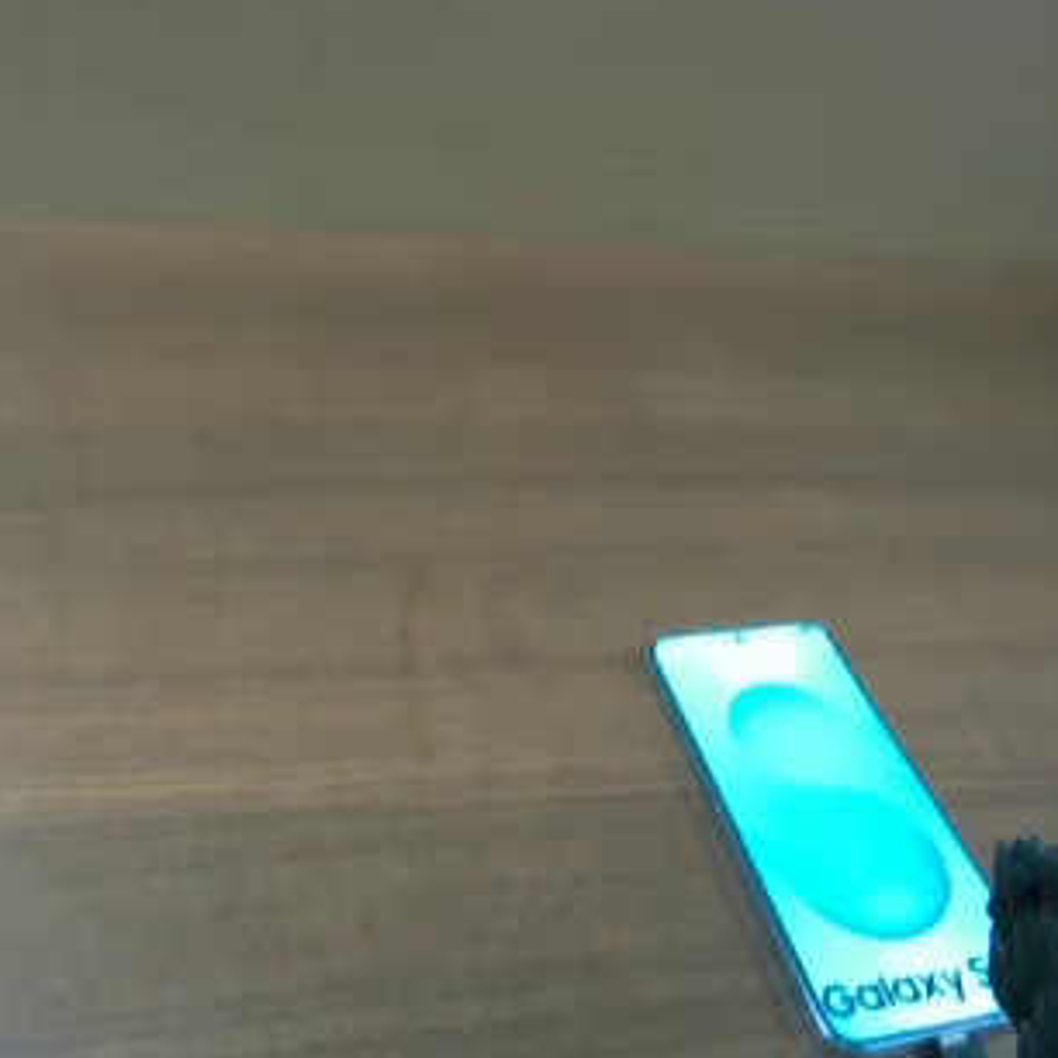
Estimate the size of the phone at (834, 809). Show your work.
Actual span ≈ 14.3 cm
Edge pixels: (755, 631), (937, 1038)
Span in pixels = sqrt((937 - 755)^2 + (1038 - 631)^2) = 446 px
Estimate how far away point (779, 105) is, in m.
0.632
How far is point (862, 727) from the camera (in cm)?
36.9
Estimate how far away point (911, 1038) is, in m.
0.287
